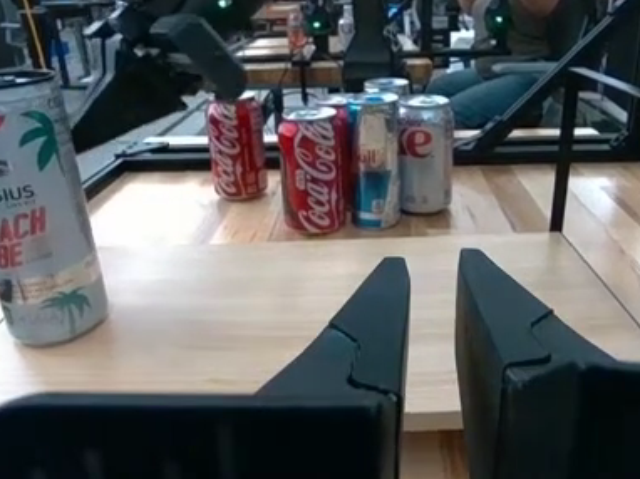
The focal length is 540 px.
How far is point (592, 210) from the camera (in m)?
0.602
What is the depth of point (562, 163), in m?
0.501
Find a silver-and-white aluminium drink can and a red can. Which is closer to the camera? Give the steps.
Silver-and-white aluminium drink can: at (5, 109), depth: about 29.2 cm
Red can: at (235, 118), depth: about 62.2 cm
Comparison: 29.2 < 62.2
Answer: silver-and-white aluminium drink can
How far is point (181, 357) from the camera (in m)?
0.315
